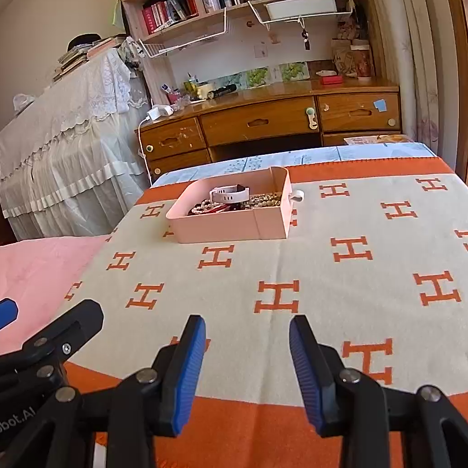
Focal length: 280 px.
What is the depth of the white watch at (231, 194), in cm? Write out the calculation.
Real size ≈ 6.1 cm
Edge pixels: (210, 194), (249, 194)
Apparent size = 249 - 210 = 39 px
Depth = focal length × real size / apparent size = 280 × 6.1 / 39 = 43.8 cm
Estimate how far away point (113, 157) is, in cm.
120.3
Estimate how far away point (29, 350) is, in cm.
8.0
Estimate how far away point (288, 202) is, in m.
0.386
